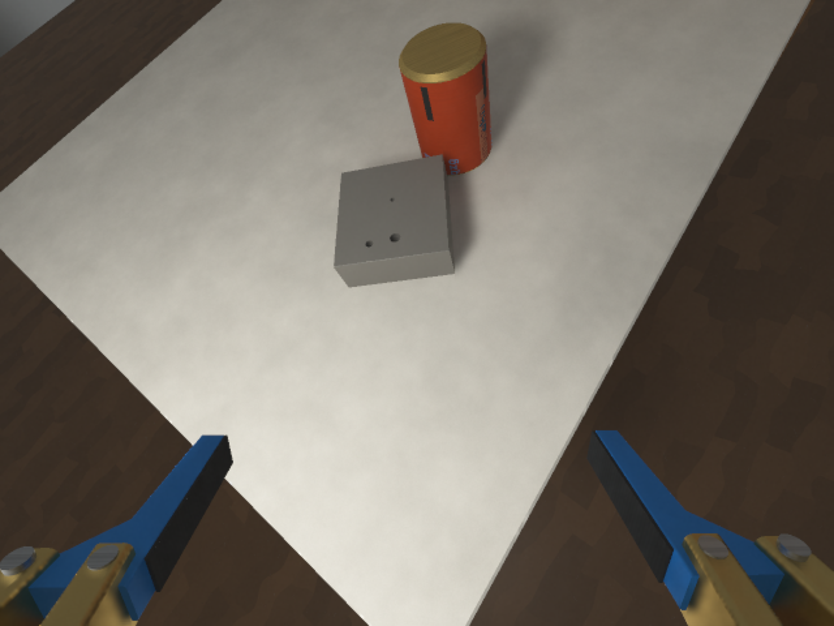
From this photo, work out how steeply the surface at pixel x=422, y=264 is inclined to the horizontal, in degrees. 90 deg.
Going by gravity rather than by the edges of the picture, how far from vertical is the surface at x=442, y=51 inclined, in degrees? 90 deg.
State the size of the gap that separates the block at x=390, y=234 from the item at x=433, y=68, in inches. 0.2 in.
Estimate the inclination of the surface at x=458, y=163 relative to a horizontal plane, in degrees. 90 deg.
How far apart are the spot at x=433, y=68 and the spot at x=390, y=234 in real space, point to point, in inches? 5.3 in.
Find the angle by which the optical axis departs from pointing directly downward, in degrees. 28 deg.
